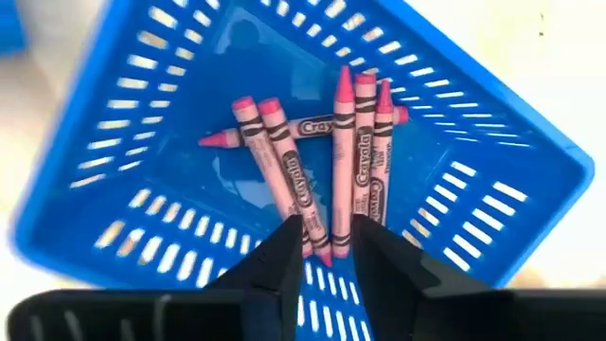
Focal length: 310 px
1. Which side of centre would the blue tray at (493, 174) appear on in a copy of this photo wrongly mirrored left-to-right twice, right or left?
right
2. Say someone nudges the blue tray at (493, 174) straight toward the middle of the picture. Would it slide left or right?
left
